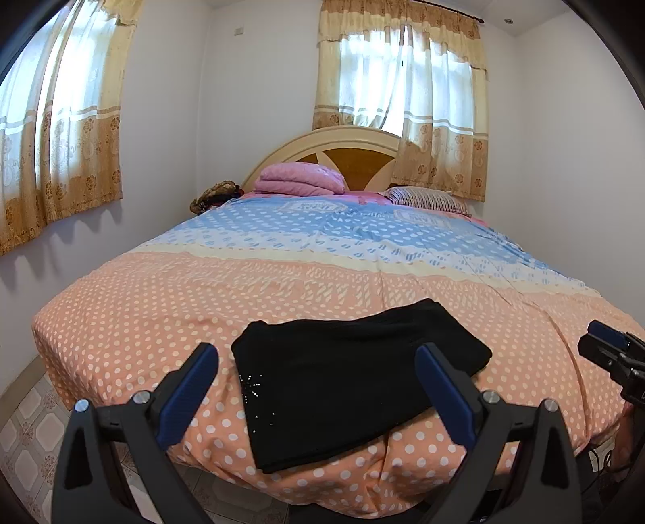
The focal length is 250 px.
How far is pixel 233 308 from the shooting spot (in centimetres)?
38.0

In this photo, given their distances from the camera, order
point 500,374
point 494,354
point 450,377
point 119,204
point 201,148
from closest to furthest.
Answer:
point 450,377, point 500,374, point 494,354, point 119,204, point 201,148

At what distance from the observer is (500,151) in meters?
1.497

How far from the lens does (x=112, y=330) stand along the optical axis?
0.288 m

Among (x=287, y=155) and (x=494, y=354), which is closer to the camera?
(x=494, y=354)

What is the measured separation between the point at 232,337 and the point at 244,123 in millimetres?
2036

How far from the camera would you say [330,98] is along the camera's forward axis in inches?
61.98

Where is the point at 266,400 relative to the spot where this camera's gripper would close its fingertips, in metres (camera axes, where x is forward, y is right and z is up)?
(0.075, -0.044, -0.082)

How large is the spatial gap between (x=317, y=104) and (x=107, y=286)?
1.886 meters

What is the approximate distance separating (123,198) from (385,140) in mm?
1905

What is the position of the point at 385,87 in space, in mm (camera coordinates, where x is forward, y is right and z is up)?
(1456, 555, 1455)

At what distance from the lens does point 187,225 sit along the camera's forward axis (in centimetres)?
82.4

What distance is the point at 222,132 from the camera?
179.5 cm

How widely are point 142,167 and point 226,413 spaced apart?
1772mm

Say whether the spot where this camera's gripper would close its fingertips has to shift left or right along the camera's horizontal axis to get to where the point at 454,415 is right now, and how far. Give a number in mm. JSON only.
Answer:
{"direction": "right", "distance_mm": 48}

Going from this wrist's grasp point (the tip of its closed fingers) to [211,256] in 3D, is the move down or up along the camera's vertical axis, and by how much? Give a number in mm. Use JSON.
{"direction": "up", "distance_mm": 78}

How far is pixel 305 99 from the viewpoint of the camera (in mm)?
1614

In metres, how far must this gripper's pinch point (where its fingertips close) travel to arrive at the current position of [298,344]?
0.138

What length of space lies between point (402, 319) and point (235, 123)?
2.137 meters

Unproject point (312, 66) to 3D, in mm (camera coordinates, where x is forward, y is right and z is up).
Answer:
(1479, -19, 1691)

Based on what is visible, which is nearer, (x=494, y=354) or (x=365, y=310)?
(x=494, y=354)

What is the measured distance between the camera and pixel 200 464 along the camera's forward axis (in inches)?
6.83

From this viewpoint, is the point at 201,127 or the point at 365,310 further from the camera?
the point at 201,127

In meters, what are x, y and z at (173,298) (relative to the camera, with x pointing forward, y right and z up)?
(0.389, -0.251, -0.042)

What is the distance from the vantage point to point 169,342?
11.46 inches

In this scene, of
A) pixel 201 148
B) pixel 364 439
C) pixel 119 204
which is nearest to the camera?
pixel 364 439

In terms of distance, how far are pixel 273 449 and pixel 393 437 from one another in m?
0.114
